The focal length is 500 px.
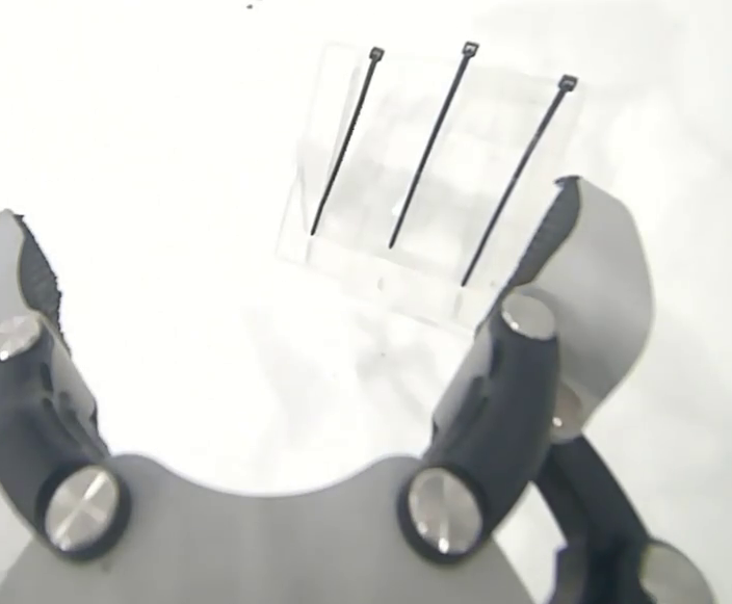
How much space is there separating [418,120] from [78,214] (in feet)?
0.694

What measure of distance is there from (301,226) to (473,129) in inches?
3.61

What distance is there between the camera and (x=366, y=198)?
0.221 meters

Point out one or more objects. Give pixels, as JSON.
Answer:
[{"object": "clear flat holder", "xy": [336, 258]}]

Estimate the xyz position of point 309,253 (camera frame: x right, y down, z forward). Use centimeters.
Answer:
(-2.8, -2.6, 23.6)

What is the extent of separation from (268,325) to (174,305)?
0.060m

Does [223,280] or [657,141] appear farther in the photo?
[223,280]

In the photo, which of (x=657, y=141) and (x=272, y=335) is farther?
(x=272, y=335)

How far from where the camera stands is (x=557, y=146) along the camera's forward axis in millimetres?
198

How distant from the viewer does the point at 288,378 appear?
261 millimetres

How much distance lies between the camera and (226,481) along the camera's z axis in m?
0.290

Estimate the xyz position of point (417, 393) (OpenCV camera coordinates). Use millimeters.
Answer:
(23, 39, 246)

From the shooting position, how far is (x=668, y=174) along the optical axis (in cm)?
19.5

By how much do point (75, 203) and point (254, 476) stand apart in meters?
0.193

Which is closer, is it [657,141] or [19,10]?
[657,141]

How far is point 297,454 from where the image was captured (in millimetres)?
273

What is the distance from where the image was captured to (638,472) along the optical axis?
23.5 centimetres

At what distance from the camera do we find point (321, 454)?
10.61 inches
